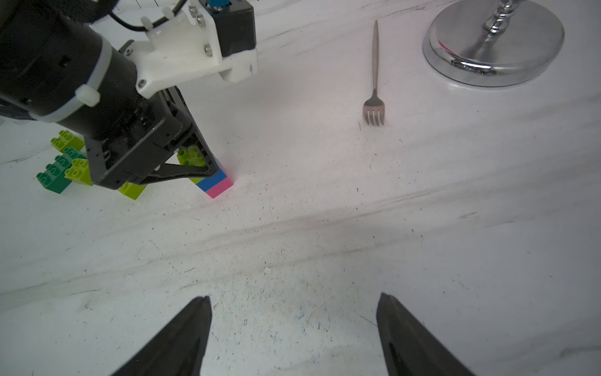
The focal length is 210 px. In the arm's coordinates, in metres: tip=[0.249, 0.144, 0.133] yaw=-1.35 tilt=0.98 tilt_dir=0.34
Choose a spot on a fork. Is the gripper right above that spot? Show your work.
Fork: pixel (373, 112)
Where the gripper would land: (314, 312)
Gap right in the image: about 0.086 m
Gap up in the image: about 0.216 m
Image right, in the arm's axes = (cos(yaw), sin(yaw)) = (cos(-1.35), sin(-1.35)) = (0.219, -0.976)
Image up, in the arm's axes = (-sin(yaw), cos(yaw)) = (0.976, 0.219)
Move = gap right * image right + gap up * image up = 0.086 * (0.219, -0.976) + 0.216 * (0.976, 0.219) = (0.230, -0.037) m
Goal = tip + move = (0.249, 0.144) + (0.230, -0.037) = (0.479, 0.107) m
Length of the move = sqrt(0.230^2 + (-0.037)^2) = 0.233 m
Lined up (within 0.02 m)? 0.233 >= 0.02, so no
